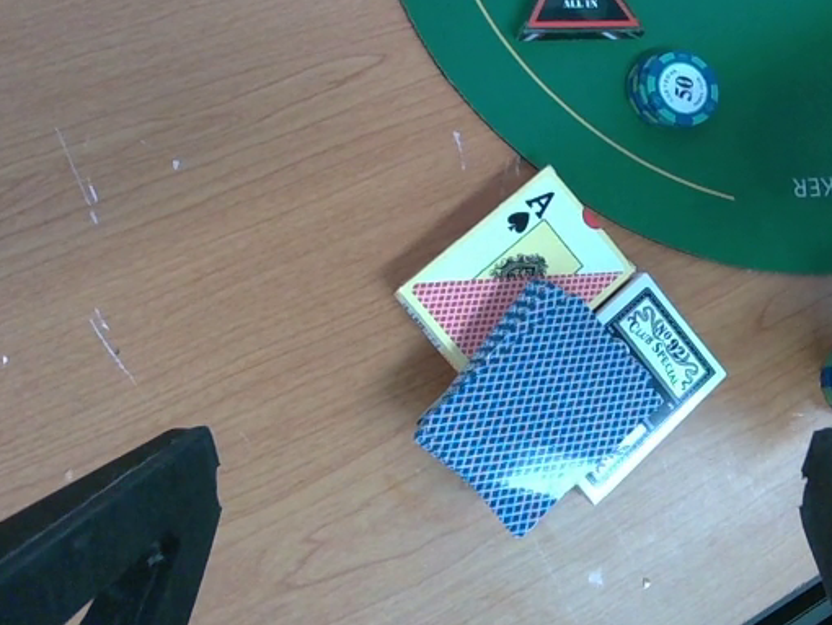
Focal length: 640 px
Q1. Please say distance from gripper finger tip until the ace card at pixel [539, 235]. Report lengths in centimeters.
A1. 20.4

Q2. Please give the horizontal and the vertical move that line up the jaws with the triangular marker at pixel [579, 5]. Report lengths in centimeters. Positive means right and up.
A2. (+3.5, +4.2)

Q3. Do we move right or left to line up with the BCG card at pixel [640, 315]?
A3. right

Q4. If the hand keeps moving straight where it points, how far until the fingertips are level with the triangular marker at pixel [579, 5]? Report lengths in centimeters.
A4. 27.5

Q5. Does the TCP fall short of the BCG card at pixel [640, 315] after 30 cm along its heading?
A5. nope

